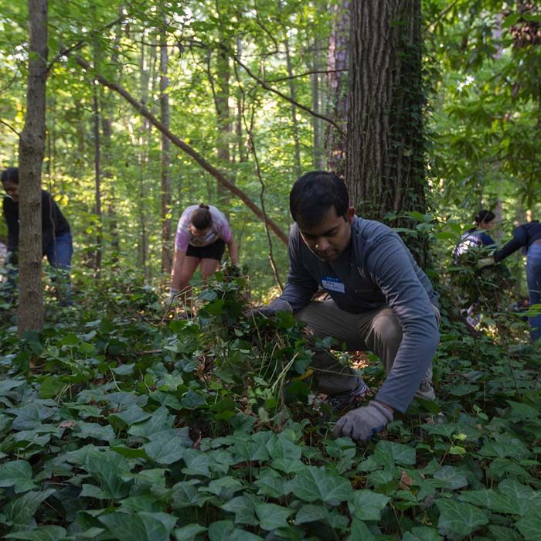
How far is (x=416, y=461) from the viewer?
7.73 feet

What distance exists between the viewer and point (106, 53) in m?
4.26

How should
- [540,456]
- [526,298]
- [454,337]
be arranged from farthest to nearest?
[526,298], [454,337], [540,456]

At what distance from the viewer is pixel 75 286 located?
670 centimetres

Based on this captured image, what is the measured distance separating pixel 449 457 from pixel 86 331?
3084mm

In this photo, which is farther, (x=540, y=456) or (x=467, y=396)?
(x=467, y=396)

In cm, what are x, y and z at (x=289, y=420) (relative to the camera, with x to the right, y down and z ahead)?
(9, 70, 222)

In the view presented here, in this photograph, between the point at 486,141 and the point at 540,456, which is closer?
the point at 540,456

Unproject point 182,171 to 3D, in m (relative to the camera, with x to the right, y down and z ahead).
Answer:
(-1.96, -2.20, 10.59)

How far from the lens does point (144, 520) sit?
130 cm

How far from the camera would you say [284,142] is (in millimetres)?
12594

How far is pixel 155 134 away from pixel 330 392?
11114 mm

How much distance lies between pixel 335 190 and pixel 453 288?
7.16 ft

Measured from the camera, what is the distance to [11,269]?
5.41 m

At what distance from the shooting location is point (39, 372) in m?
3.22

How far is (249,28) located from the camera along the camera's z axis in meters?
6.04

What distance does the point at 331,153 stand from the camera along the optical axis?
614 centimetres

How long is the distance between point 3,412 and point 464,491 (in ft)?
6.54

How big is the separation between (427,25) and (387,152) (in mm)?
1620

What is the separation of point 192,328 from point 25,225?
175 cm

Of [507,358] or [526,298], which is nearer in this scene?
[507,358]

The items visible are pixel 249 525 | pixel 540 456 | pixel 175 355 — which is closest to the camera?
pixel 249 525

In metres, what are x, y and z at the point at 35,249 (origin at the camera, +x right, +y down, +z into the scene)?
(-1.75, -0.16, 3.54)
